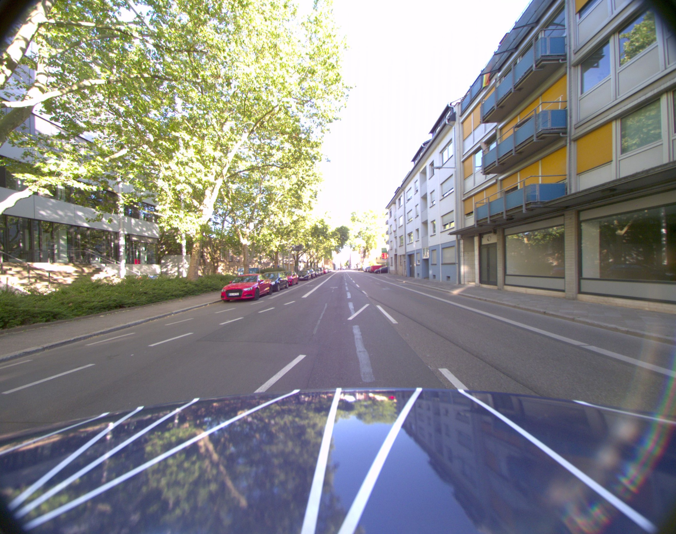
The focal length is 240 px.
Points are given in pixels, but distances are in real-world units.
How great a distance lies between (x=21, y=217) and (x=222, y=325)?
66.3ft

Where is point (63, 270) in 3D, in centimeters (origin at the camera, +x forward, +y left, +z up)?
(1428, 1659, -6)

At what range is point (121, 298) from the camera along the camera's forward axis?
31.6ft

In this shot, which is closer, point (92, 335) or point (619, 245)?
point (92, 335)

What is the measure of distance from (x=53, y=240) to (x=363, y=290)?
23502mm

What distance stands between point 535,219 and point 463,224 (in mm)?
6399

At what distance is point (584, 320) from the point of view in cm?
668

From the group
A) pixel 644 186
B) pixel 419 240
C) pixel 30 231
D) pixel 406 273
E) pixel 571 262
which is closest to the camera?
pixel 644 186

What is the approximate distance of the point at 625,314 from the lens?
705 centimetres

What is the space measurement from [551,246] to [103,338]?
19.2 meters

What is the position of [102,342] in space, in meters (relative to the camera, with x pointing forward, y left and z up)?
(6.30, 6.29, -1.92)

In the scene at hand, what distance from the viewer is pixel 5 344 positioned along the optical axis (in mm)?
5773

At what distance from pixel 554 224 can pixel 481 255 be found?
5294mm

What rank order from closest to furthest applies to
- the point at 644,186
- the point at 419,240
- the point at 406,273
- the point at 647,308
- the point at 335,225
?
1. the point at 644,186
2. the point at 647,308
3. the point at 419,240
4. the point at 406,273
5. the point at 335,225

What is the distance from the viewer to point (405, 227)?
32341 millimetres

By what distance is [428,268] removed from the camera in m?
26.1

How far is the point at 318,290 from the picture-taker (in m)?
17.5

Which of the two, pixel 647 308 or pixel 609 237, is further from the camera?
pixel 609 237

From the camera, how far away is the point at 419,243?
1059 inches

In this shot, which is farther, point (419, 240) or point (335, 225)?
point (335, 225)

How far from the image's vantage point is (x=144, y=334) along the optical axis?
6.84m

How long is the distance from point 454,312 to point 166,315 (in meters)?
11.0

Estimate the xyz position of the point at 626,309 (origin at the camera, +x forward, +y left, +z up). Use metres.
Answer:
(7.33, -8.88, -1.22)
